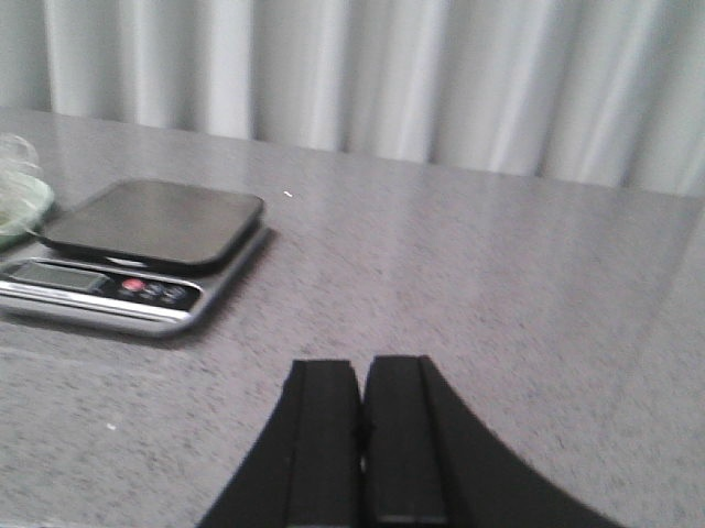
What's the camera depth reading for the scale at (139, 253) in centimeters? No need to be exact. 38 cm
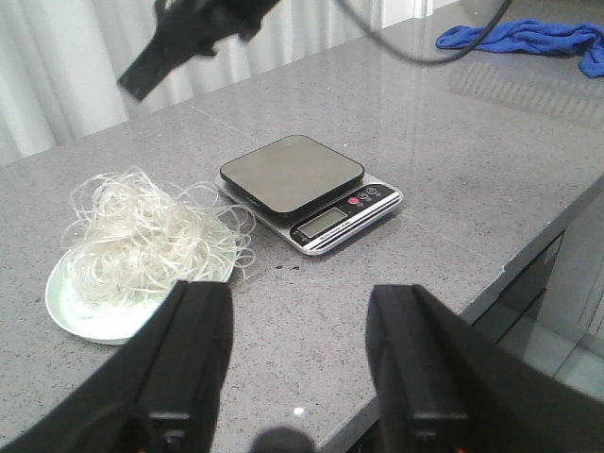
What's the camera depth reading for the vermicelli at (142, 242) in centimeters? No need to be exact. 43 cm
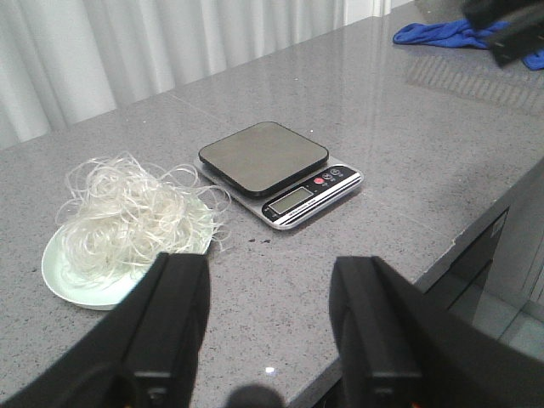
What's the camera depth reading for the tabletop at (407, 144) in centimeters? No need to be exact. 62 cm
